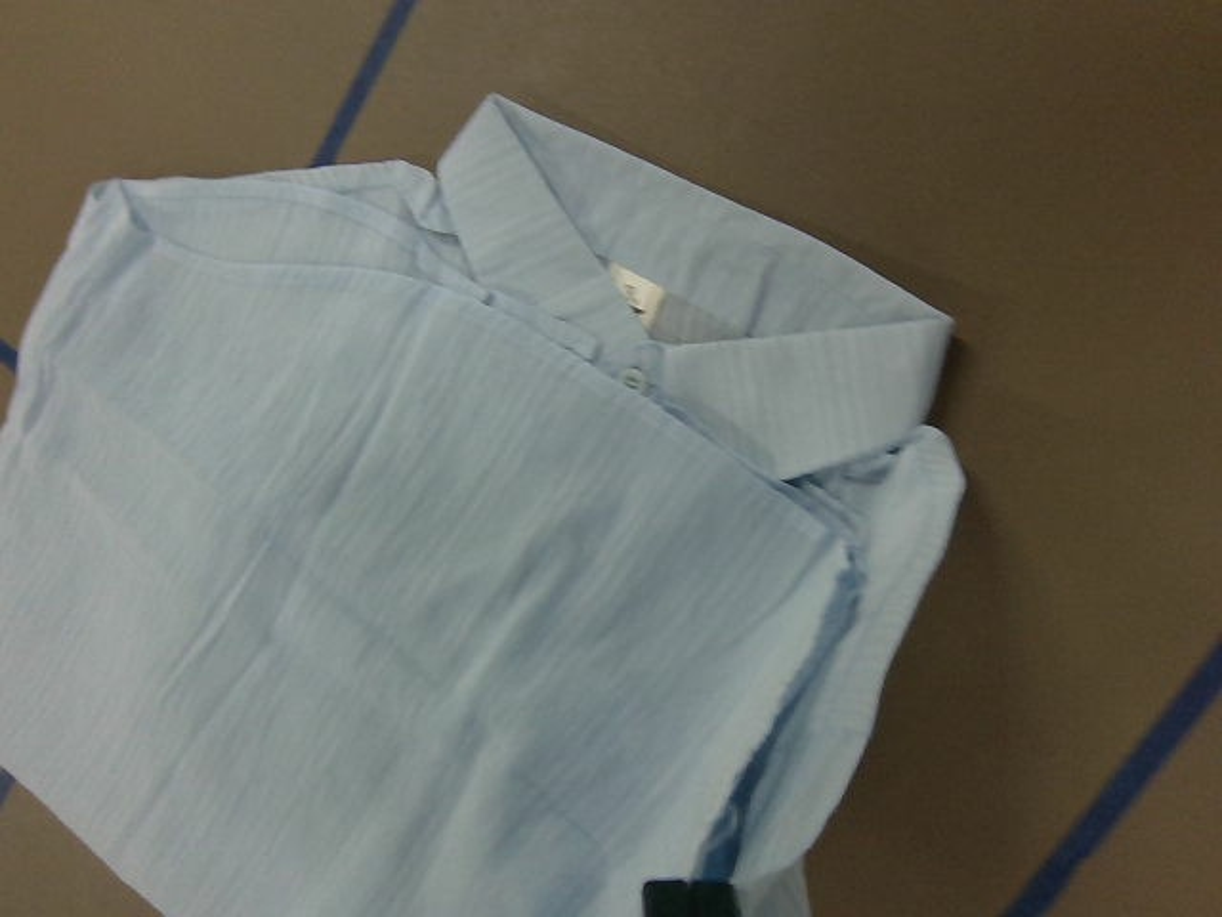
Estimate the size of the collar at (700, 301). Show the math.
True size ≈ 21.6 cm
Edge pixels: (450, 151), (911, 428)
Size in pixels = sqrt((911 - 450)^2 + (428 - 151)^2) = 538 px
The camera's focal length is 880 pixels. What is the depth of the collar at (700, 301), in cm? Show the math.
Depth = focal length * true size / size in pixels = 880 * 21.6 / 538 = 35.3 cm
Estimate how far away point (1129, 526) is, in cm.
29.9
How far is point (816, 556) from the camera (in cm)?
32.7
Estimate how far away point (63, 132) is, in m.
0.432
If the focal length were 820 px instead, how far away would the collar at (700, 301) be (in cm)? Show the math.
Depth = focal length * true size / size in pixels = 820 * 21.6 / 538 = 32.9 cm
